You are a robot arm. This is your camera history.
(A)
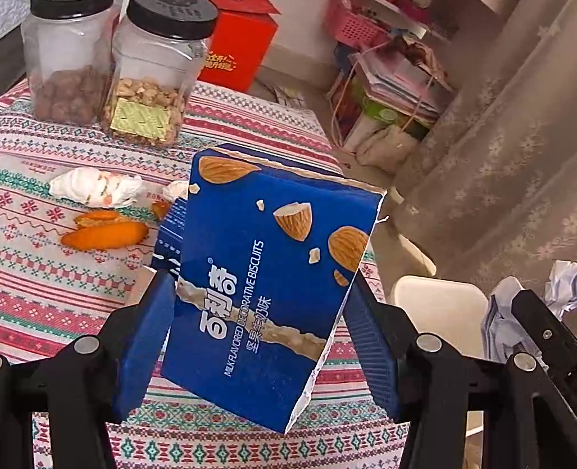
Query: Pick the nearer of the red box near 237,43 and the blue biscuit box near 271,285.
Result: blue biscuit box
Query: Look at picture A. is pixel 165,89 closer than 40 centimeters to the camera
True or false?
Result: true
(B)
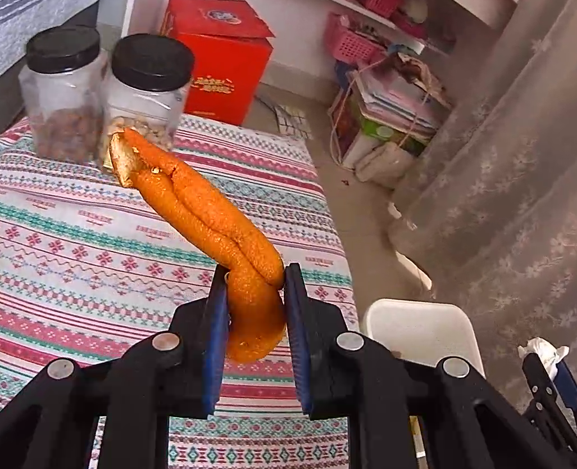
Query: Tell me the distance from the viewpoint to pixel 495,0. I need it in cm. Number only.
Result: 60.8
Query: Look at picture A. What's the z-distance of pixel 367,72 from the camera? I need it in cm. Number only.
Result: 84.4
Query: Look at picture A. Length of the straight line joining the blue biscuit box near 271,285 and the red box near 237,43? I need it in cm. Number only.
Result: 80.3
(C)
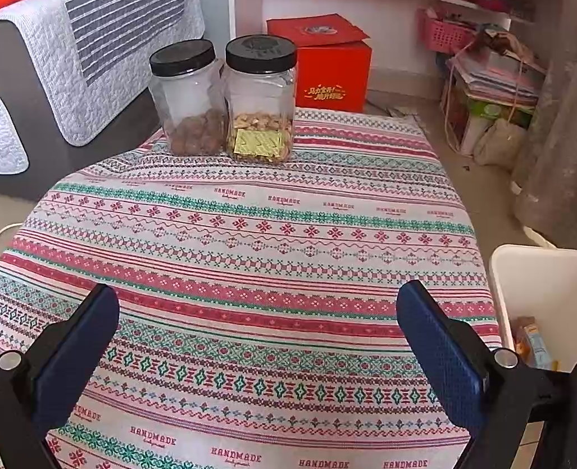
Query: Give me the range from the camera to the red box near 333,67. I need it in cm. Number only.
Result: 83.9
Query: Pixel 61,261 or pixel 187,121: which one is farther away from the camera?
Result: pixel 187,121
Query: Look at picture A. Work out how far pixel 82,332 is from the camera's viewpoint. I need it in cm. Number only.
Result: 22.7
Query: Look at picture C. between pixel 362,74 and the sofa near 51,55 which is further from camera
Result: pixel 362,74
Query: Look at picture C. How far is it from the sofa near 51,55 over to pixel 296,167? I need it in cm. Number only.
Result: 46.5
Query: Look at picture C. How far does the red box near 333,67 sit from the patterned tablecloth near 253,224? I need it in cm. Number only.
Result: 62.7
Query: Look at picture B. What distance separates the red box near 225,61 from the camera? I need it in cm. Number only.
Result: 76.6
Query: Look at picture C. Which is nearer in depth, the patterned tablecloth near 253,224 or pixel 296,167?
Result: patterned tablecloth near 253,224
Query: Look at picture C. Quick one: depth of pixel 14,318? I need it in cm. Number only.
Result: 28.9
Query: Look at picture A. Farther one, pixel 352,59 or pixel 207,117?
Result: pixel 352,59
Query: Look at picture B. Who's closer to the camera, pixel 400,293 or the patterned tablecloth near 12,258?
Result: patterned tablecloth near 12,258
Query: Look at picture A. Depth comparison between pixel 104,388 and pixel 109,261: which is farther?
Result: pixel 109,261
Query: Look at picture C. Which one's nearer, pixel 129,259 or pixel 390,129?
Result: pixel 129,259
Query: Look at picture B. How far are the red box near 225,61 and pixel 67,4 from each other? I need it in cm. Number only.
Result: 45.7
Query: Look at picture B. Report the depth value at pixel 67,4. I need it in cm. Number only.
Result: 58.2
